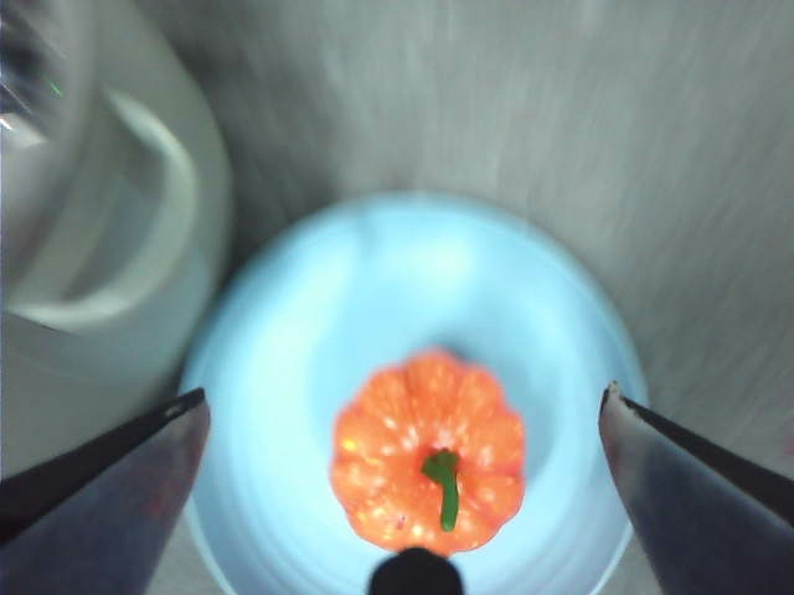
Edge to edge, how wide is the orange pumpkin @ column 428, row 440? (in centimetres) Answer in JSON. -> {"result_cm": 7.2}
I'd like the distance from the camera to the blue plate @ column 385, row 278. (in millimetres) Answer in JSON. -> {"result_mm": 281}
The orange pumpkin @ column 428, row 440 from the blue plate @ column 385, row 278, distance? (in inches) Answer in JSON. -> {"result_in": 3.9}
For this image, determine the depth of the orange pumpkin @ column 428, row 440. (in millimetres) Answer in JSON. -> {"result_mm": 207}
